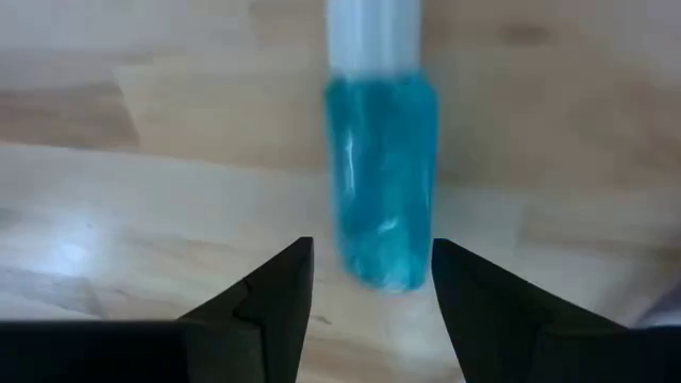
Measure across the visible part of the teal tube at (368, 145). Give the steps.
Actual span ≈ 3.1 cm
Edge pixels: (330, 145), (437, 145)
Span in pixels = 437 − 330 = 107 px
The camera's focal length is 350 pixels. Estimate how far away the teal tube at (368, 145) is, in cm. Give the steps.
Distance from the camera = focal length × actual span / span in pixels = 350 × 3.1 / 107 = 10.1 cm
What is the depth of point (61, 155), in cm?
16.5
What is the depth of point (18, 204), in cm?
19.9
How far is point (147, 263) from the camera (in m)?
0.19
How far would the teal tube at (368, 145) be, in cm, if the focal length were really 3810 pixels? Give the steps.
Distance from the camera = focal length × actual span / span in pixels = 3810 × 3.1 / 107 = 110.4 cm
